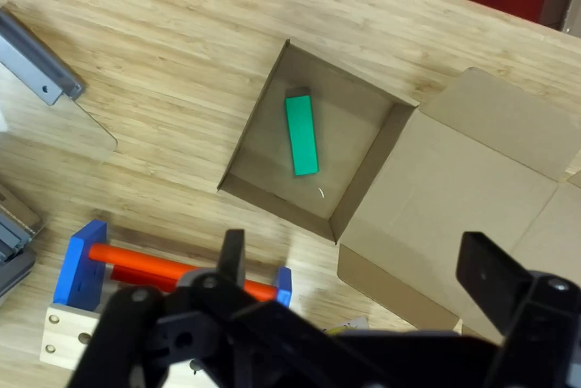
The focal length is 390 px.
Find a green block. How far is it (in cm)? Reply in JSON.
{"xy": [298, 104], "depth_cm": 44.5}
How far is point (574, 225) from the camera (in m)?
0.37
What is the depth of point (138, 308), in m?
0.10
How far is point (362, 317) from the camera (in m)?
0.55
